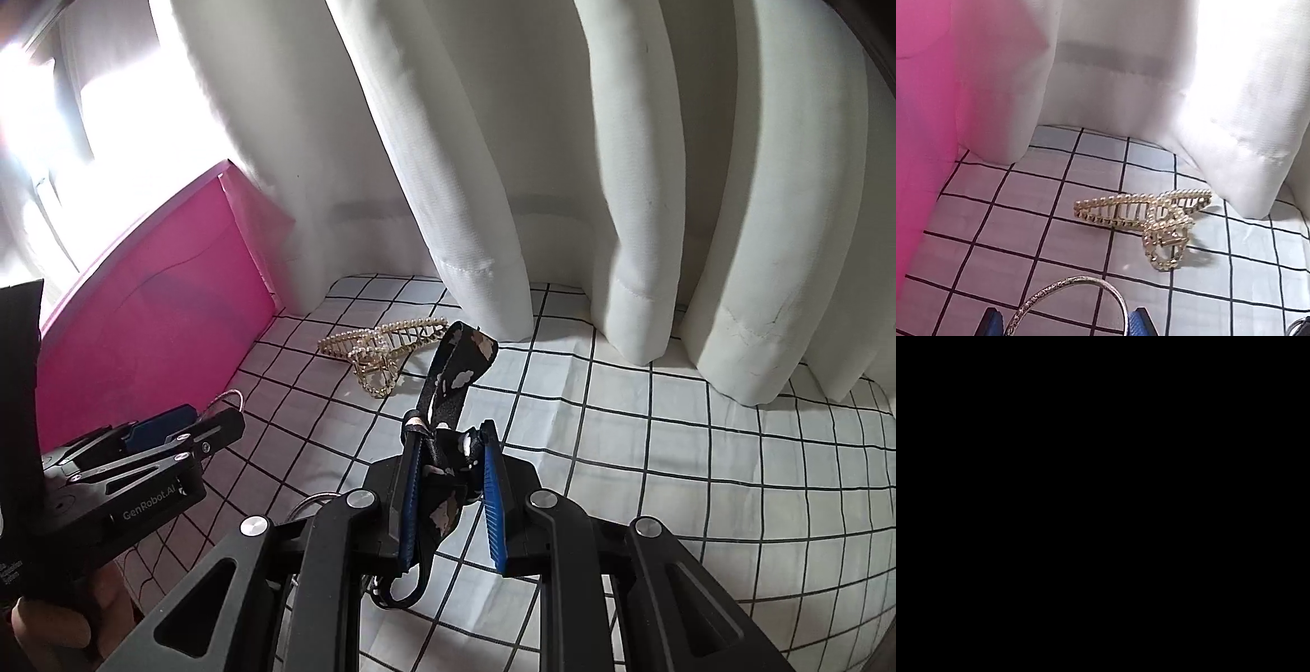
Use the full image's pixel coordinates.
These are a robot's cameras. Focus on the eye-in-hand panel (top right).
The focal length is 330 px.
Q: What distance separates the checked cloth seen at column 1239, row 282 from the camera? I need it in centimetres. Leave out the unit.
A: 18.1
Q: Depth to point column 934, row 92, please. I need it in centimetres. Leave out the unit.
A: 17.2
Q: How far is point column 1226, row 19 from where the picture was taken? I need it in centimetres. Leave out the unit.
A: 21.0
Q: How far back from the lens is point column 985, row 12? I need it in centimetres. Leave out the unit.
A: 19.9
Q: Work out how far point column 974, row 23 is from the camera's viewpoint. I need it in centimetres. Leave out the unit.
A: 20.2
Q: point column 1057, row 21 vs point column 1112, row 253, which is further away
A: point column 1057, row 21
Q: Estimate how far from the lens point column 1099, row 247 is. I need it in centimetres. Leave out the unit.
A: 18.7
